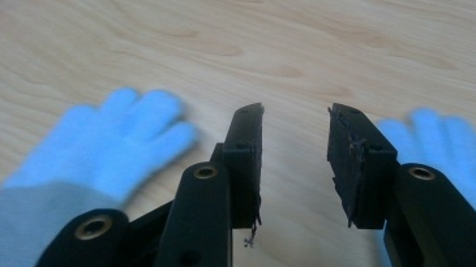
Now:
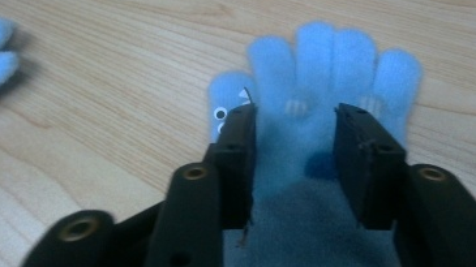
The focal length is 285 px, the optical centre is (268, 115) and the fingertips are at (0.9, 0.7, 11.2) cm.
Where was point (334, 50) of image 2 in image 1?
[447, 132]
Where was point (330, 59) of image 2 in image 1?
[446, 140]
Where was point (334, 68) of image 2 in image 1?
[451, 148]
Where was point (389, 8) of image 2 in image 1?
[474, 97]
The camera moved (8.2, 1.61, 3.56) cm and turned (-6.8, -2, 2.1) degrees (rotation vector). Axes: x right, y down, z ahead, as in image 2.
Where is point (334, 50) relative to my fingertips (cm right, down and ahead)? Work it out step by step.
Match in image 1: (447, 132)
Lens distortion: small
Corrected for the turn = (447, 132) rotated by (6.8, 2, -2.1) degrees = (461, 91)
Shift in x = 461 - 334 = 127 px
Pixels from centre = 461 - 268 = 193 px
Depth = (focal length × move right - pixels from centre × move ahead) / shift = (285 × 8.2 - 193 × 3.56) / 127 = (2337 - 687.08) / 127 = 1649.92 / 127 = 13.0 cm
Right of the camera = (x - centre x) × depth / focal length = (334 - 268) × 13.0 / 285 = 3.0 cm
Down from the camera = (y - centre y) × depth / focal length = (50 - 115) × 13.0 / 285 = -3.0 cm
From the fingertips = (right, down, depth) - fingertips = (3.0, -3.0, 13.0) - (0.9, 0.7, 11.2) = (2.1, -3.7, 1.8) cm
Would closing now pinch that exact spot? no
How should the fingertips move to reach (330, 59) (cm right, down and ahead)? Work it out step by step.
Match in image 1: (446, 140)
Lens distortion: small
Corrected for the turn = (446, 140) rotated by (6.8, 2, -2.1) degrees = (460, 99)
Shift in x = 460 - 330 = 130 px
Pixels from centre = 460 - 268 = 192 px
Depth = (focal length × move right - pixels from centre × move ahead) / shift = (285 × 8.2 - 192 × 3.56) / 130 = (2337 - 683.52) / 130 = 1653.48 / 130 = 12.7 cm
Right of the camera = (x - centre x) × depth / focal length = (330 - 268) × 12.7 / 285 = 2.8 cm
Down from the camera = (y - centre y) × depth / focal length = (59 - 115) × 12.7 / 285 = -2.5 cm
From the fingertips = (right, down, depth) - fingertips = (2.8, -2.5, 12.7) - (0.9, 0.7, 11.2) = (1.9, -3.2, 1.5) cm
Would closing now pinch that exact spot? no
